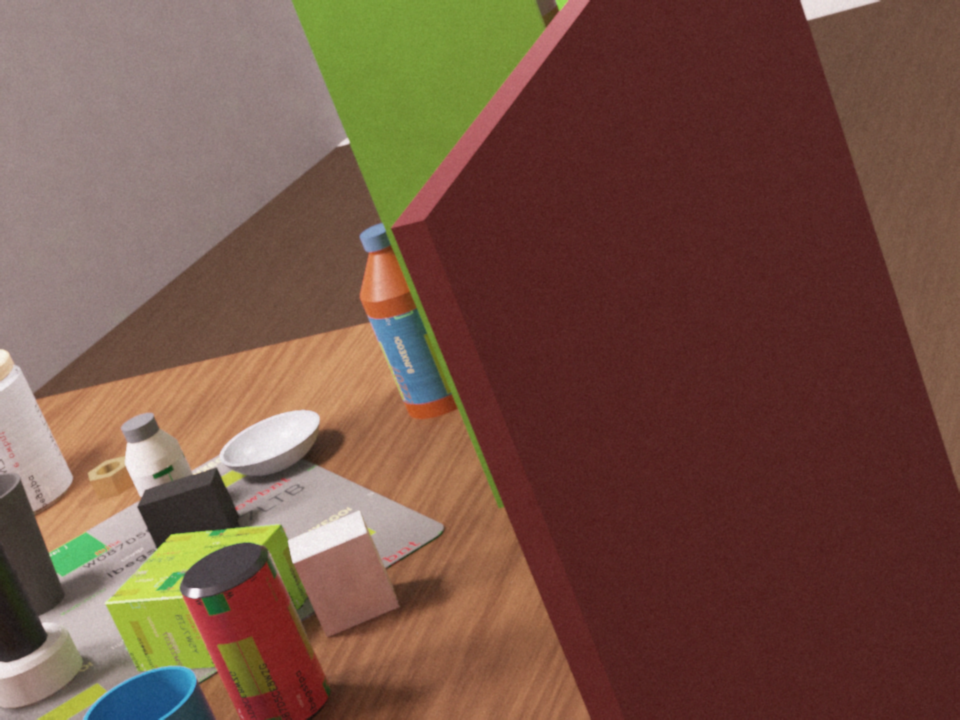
How far away from the viewer does the bowl at 272,444 sit (feet)? Round it. Return JSON.
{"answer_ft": 7}
How far away from the viewer does the nut at 111,478 sit (feet)? Round it. Return JSON.
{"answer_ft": 7}
Estimate depth: the block at 188,506. (in feet) Round it. Return JSON.
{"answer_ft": 6}
How far away from the viewer does the spot at 50,379 sit (feet)? Round it. Return JSON.
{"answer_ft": 19}
Given 3 feet, is the spot at 776,403 nearer the camera than that? Return JSON.
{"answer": false}
Compute the norm of the vector from the bowl at 272,444 to the spot at 880,314. (in feet) Round it. Return JSON.
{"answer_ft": 2}
The spot at 379,658 — depth (feet)? Round it. Return JSON.
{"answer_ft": 5}
